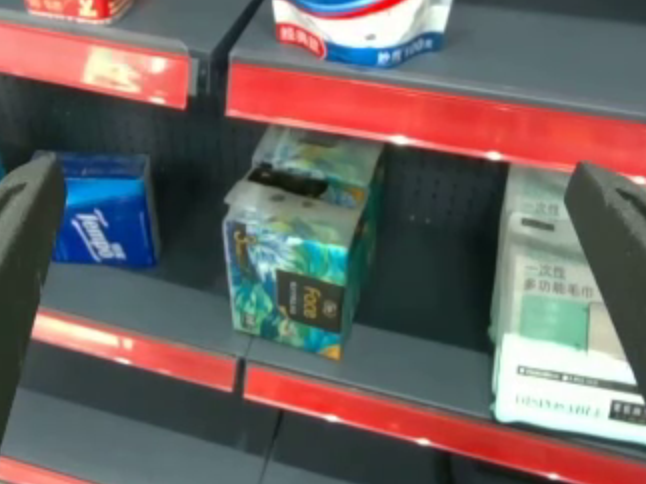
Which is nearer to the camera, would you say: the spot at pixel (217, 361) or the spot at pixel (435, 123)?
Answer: The spot at pixel (435, 123) is in front.
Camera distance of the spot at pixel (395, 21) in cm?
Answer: Depth: 44.4 centimetres.
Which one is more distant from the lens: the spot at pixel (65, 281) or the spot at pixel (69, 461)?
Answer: The spot at pixel (69, 461) is the farther one.
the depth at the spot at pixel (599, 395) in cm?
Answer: 69.4 centimetres.
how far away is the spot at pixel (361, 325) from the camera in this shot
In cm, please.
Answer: Depth: 77.7 centimetres.
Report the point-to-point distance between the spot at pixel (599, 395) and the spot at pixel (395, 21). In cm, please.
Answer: Close to 45.7 centimetres.
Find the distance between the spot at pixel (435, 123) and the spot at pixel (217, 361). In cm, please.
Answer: 39.9 centimetres or so.
